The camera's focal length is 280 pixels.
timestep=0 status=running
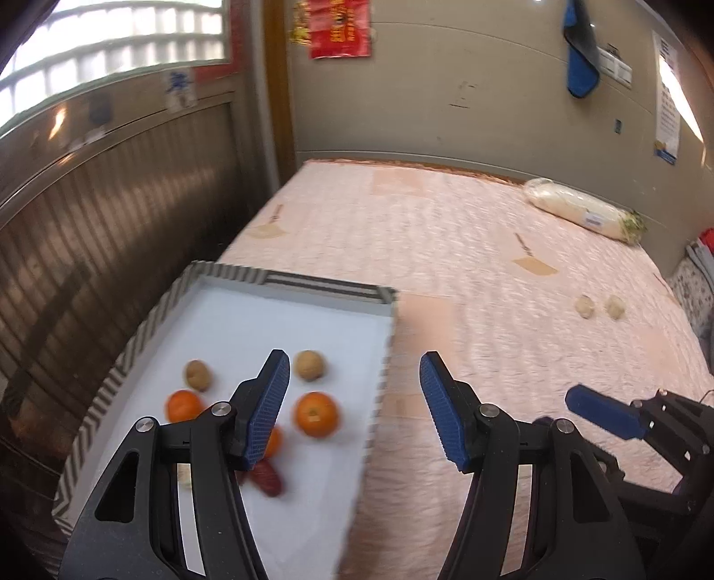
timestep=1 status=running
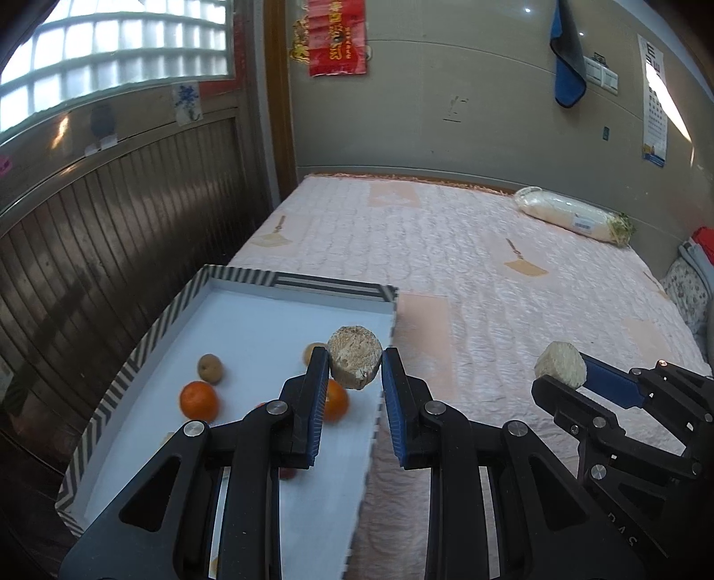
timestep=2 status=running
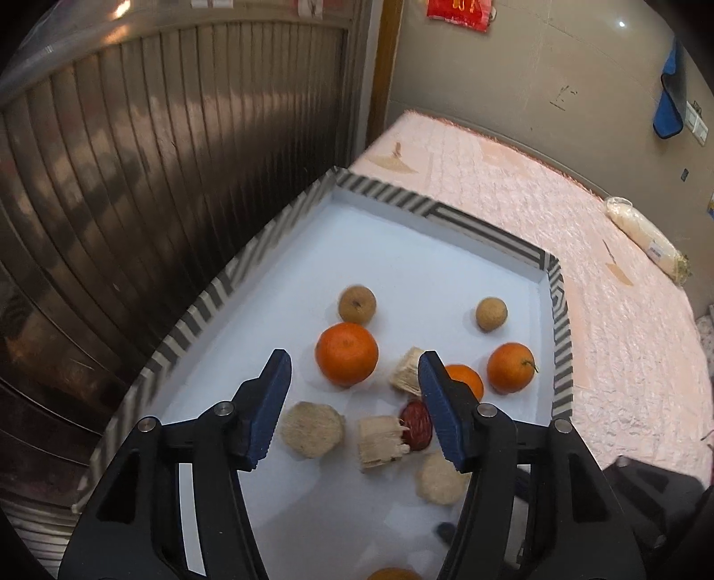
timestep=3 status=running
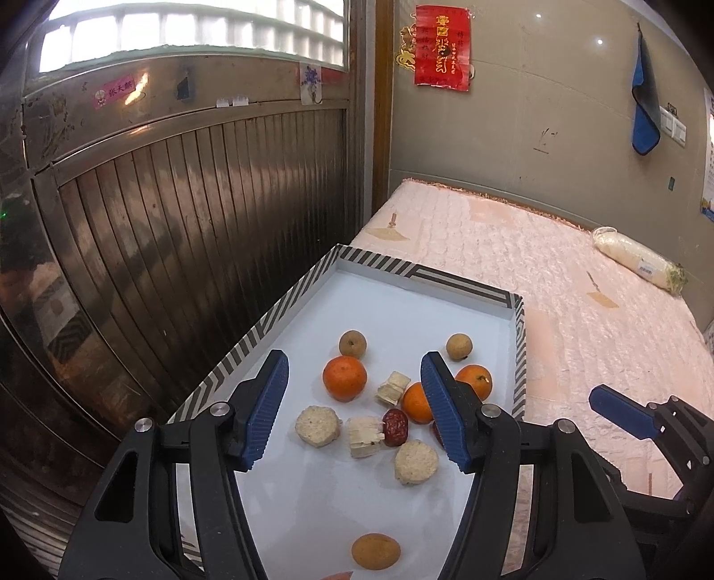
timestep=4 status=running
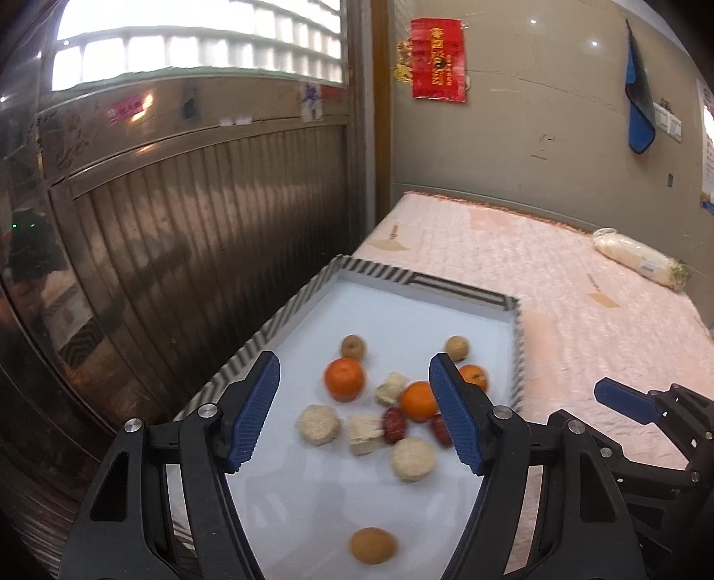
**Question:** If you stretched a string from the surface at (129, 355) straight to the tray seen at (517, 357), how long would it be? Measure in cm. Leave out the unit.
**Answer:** 38.6

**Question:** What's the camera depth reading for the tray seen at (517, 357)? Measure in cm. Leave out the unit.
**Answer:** 20.5

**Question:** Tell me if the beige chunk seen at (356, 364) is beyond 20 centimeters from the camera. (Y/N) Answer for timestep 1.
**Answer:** N

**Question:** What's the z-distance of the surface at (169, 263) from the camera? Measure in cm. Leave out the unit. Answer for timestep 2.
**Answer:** 25.4

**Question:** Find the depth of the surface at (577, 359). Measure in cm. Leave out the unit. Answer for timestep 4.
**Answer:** 22.4

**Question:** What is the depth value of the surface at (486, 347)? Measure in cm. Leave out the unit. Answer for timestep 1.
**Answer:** 23.9

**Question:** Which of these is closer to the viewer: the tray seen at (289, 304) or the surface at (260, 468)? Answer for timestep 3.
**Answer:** surface at (260, 468)

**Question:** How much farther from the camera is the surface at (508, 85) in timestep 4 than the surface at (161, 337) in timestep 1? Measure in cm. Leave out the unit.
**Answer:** 29.6

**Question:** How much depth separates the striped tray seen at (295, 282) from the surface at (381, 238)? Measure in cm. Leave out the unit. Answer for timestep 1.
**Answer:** 12.2

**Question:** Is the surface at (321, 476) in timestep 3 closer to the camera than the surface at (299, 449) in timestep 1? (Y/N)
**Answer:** N

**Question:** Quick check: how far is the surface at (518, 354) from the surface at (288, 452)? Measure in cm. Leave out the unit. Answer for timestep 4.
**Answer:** 20.4

